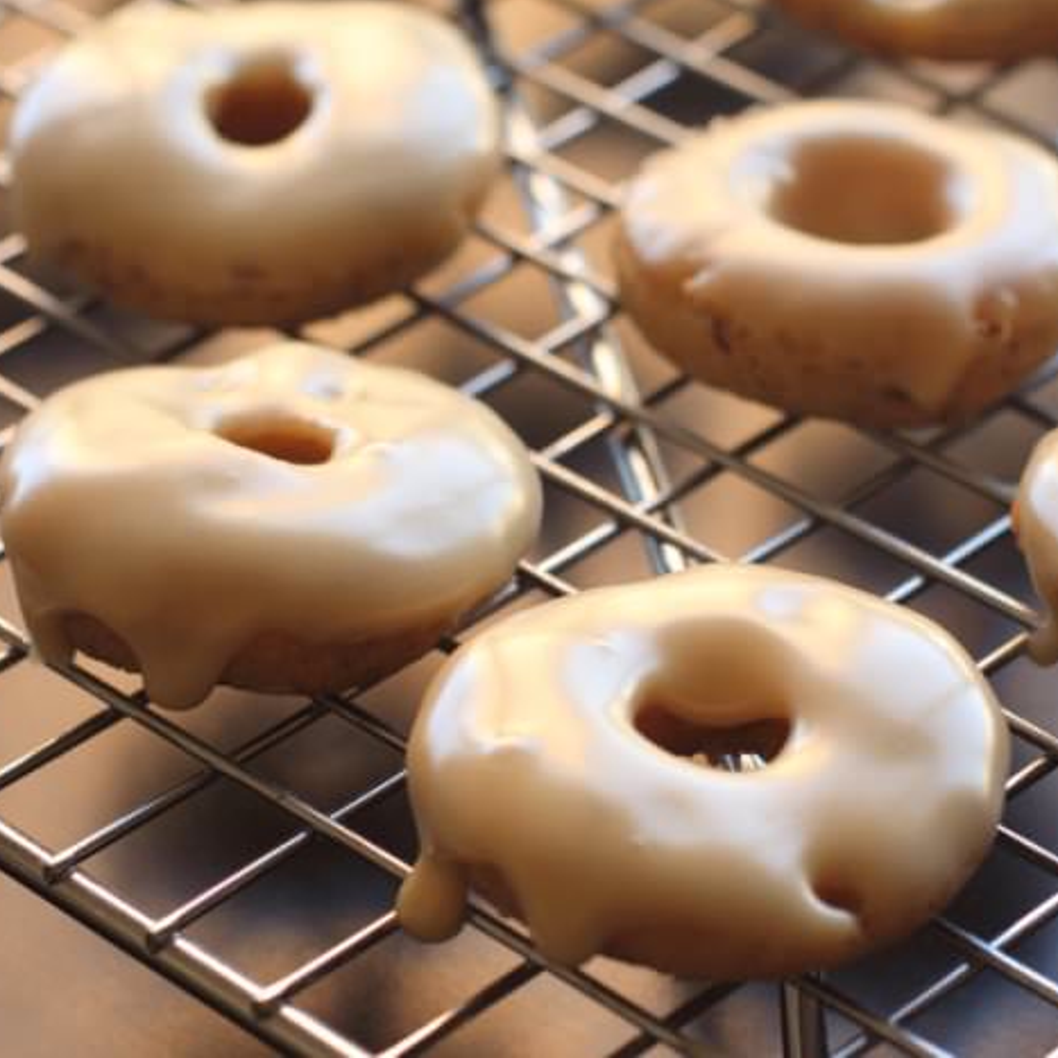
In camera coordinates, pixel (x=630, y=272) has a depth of 54.2 cm.
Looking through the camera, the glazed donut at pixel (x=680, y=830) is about 45.0 cm away.
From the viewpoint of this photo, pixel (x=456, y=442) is 50.1 cm away.
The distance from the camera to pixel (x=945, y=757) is 46.2 cm.
